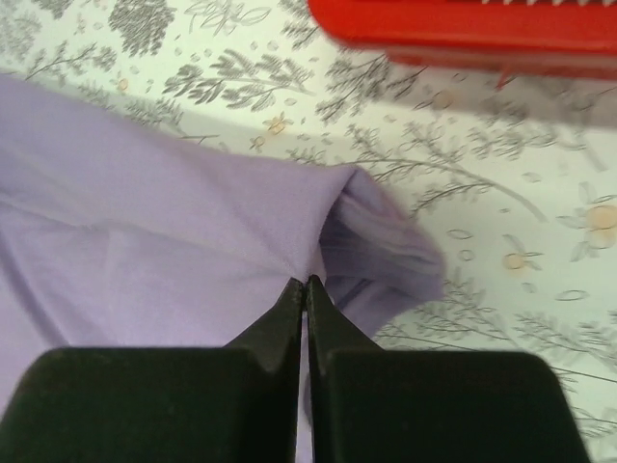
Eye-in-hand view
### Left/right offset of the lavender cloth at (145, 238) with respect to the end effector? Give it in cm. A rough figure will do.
11 cm to the left

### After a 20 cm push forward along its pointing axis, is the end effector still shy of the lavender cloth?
no

